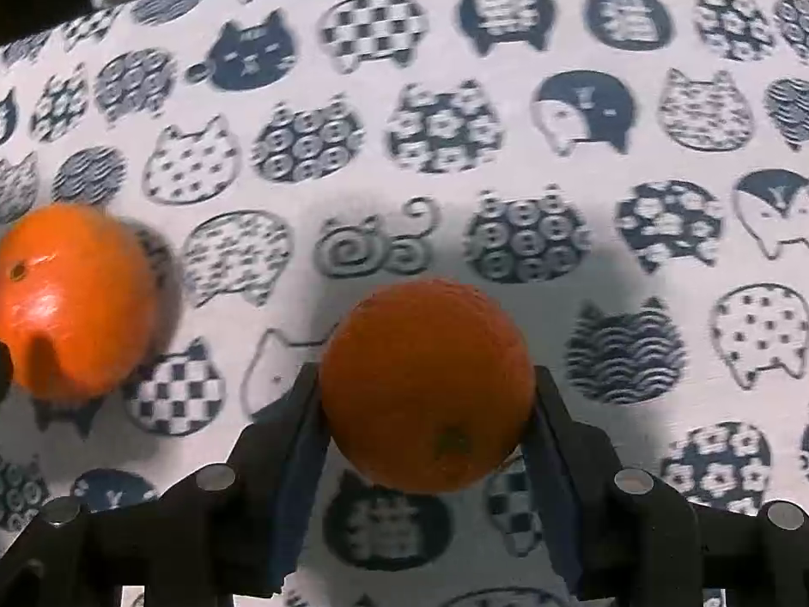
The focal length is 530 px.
What gripper opening do I need for the small orange at pixel x=424, y=383? Answer: 0.041 metres
Please estimate how far the small orange at pixel x=424, y=383 lies from the table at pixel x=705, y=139. Answer: 0.154 metres
Which one is closer to the lens, the table or the larger orange at pixel x=71, y=300, in this image? Answer: the larger orange
Quick one: depth of the small orange at pixel x=424, y=383? Answer: 0.090 metres
